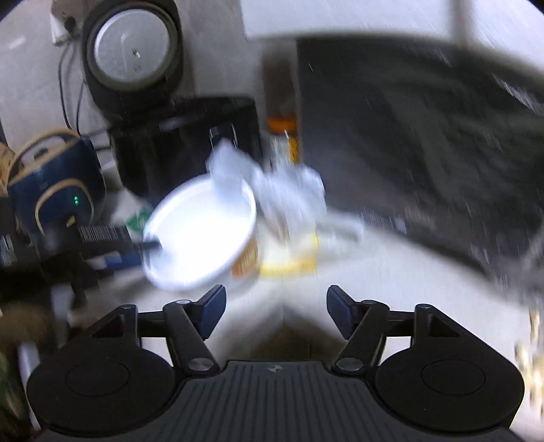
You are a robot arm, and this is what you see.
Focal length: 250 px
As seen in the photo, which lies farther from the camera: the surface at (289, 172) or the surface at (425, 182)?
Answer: surface at (289, 172)
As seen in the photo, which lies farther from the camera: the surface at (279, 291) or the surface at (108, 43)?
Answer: surface at (108, 43)
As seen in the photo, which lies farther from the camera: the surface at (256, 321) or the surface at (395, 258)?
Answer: surface at (395, 258)
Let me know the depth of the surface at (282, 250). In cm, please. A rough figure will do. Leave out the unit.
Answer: 32
